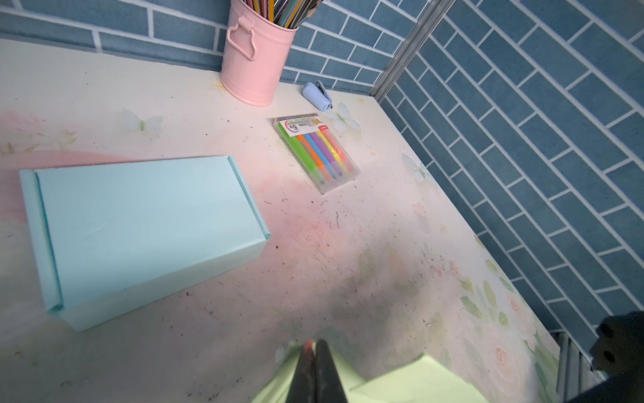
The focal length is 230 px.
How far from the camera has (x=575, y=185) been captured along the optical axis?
0.454 m

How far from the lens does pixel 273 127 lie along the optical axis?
1.256 ft

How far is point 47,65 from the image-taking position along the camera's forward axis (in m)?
0.252

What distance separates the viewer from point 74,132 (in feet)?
0.759

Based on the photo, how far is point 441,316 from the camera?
35.3 centimetres

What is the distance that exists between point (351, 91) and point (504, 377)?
689 millimetres

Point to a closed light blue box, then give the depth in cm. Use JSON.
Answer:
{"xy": [139, 227], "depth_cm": 17.8}

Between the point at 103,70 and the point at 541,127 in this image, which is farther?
the point at 541,127

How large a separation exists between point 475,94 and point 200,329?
707 millimetres

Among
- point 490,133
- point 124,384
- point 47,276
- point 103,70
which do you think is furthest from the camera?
point 490,133

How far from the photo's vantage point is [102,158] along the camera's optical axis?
0.759 ft

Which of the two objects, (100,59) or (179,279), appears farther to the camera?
(100,59)

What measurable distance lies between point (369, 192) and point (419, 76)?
431 mm

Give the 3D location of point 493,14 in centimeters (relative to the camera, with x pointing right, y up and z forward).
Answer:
(39.1, 41.6, 49.1)

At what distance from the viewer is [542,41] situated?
448 millimetres

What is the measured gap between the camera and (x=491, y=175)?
555 mm

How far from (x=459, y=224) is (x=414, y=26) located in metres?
0.489

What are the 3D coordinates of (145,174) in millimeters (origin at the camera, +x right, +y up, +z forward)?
(-148, 38, 199)
